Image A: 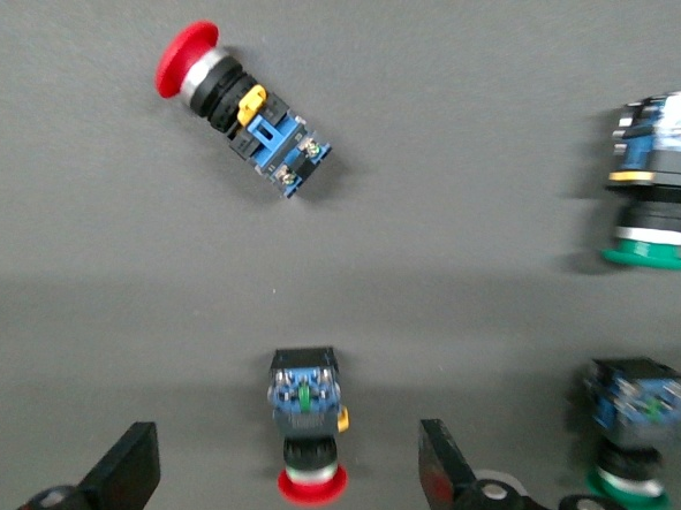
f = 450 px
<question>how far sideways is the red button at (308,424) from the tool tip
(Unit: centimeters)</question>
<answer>right: 0.5 cm</answer>
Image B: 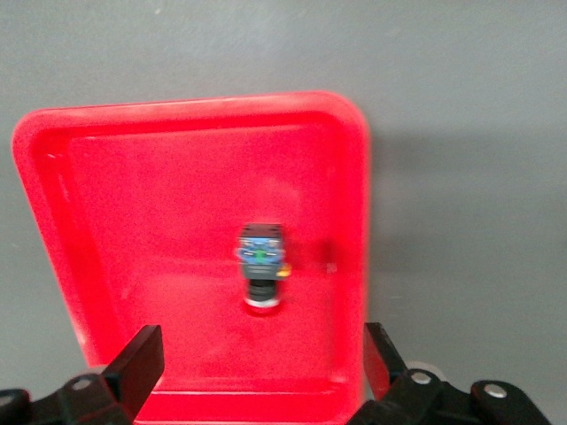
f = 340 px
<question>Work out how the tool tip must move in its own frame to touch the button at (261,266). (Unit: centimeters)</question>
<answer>left: 1.0 cm, up: 1.1 cm and forward: 11.8 cm</answer>
